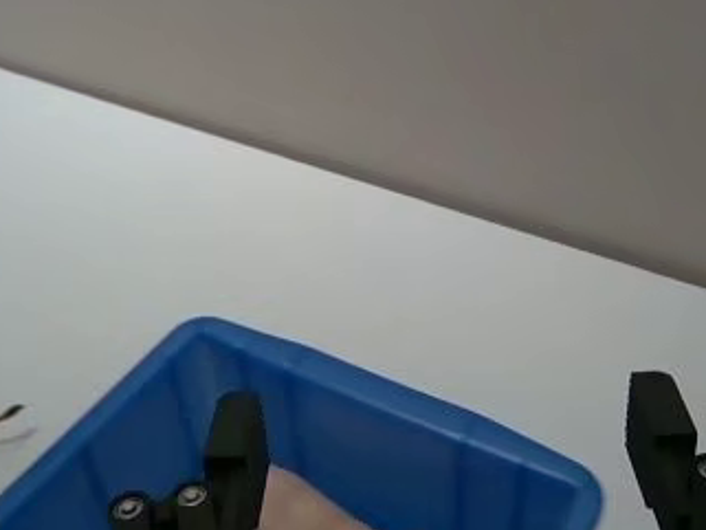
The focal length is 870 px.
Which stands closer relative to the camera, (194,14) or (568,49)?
(568,49)

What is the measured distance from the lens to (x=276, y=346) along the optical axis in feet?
1.139

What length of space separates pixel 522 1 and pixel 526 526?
259 mm

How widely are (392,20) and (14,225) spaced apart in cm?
25.5

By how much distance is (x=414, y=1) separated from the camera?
0.465m

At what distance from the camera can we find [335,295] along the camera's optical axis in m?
0.470

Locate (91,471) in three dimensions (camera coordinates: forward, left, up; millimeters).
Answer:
(326, 93, -74)

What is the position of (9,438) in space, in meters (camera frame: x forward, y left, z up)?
(0.414, 0.155, -0.078)

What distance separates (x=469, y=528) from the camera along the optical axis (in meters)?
0.332

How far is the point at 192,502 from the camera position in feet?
0.503

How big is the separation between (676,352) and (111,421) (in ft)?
0.870

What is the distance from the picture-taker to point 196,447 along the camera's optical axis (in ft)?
1.237

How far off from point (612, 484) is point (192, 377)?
0.182 metres

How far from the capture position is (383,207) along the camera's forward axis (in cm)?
52.5

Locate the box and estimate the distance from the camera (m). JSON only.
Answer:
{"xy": [383, 399], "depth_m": 0.323}

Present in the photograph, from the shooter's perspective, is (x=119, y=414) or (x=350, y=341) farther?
(x=350, y=341)

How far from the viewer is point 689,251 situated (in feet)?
1.521

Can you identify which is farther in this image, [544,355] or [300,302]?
[300,302]
